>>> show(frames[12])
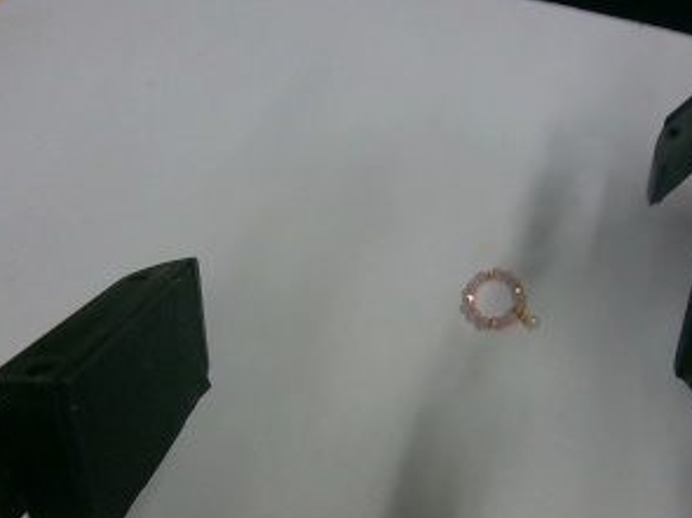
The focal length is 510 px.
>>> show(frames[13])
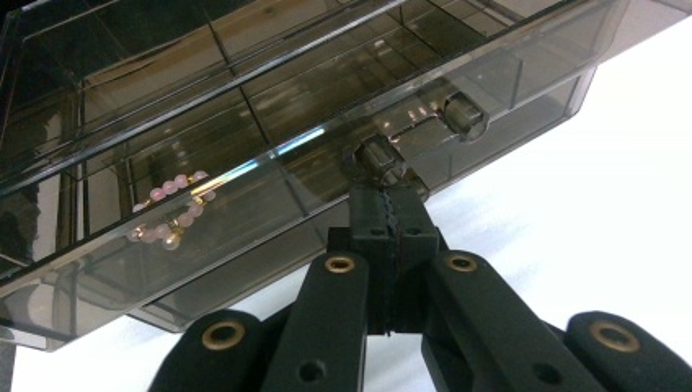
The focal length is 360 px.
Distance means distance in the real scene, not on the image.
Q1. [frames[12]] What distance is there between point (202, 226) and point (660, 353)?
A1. 19.7cm

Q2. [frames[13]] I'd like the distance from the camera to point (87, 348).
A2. 17.4cm

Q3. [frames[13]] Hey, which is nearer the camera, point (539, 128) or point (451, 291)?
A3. point (451, 291)

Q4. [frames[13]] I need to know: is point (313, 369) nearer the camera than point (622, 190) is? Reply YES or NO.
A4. YES

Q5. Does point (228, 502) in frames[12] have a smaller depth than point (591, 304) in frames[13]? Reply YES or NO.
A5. NO

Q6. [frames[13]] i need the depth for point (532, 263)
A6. 15.4cm

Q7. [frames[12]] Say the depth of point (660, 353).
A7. 18.9cm

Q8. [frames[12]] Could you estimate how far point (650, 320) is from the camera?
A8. 19.7cm

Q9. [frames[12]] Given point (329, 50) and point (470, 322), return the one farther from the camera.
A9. point (329, 50)

